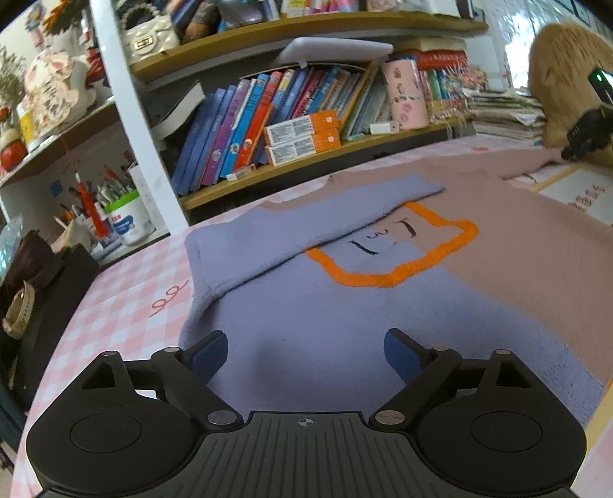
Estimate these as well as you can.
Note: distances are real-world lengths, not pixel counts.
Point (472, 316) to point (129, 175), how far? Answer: They're about 721 mm apart.
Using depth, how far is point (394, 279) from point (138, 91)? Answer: Best guess: 573 mm.
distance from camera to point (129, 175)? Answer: That's 571 mm.
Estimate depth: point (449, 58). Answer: Looks like 568 mm.
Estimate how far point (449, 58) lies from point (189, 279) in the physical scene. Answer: ~837 mm
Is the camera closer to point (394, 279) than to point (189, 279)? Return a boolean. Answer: true
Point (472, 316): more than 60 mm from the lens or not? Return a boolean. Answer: true
